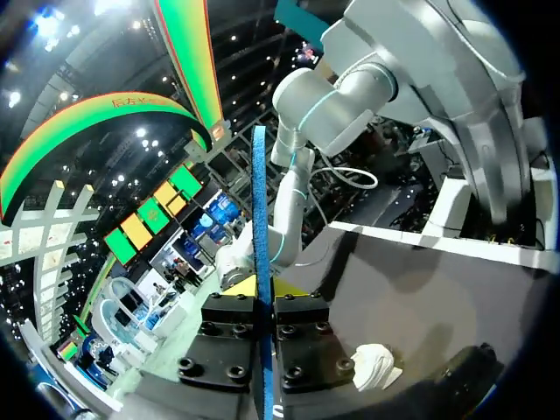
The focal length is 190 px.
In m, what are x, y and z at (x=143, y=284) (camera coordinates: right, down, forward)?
(-4.860, 2.795, 5.203)

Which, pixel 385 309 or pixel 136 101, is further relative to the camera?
pixel 136 101

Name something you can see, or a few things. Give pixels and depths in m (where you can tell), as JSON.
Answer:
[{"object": "insole", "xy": [260, 220], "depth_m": 0.096}, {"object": "shoe", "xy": [377, 366]}]

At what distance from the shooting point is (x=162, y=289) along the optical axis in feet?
17.155

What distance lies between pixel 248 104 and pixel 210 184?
333.4cm

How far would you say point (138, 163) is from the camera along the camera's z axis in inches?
193.07

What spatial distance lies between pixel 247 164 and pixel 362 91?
2084 mm

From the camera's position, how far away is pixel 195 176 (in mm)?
6290

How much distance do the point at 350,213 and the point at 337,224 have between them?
70.36 inches

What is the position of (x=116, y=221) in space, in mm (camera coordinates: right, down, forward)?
(-6194, 482, 5347)

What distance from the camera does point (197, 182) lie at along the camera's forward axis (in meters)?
6.295

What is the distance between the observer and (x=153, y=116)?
381.0cm

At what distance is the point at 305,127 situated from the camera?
324 mm

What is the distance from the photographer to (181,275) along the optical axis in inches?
232.08

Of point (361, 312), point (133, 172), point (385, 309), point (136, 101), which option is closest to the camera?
point (385, 309)

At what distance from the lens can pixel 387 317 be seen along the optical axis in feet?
1.073

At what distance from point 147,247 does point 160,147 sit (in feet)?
12.219
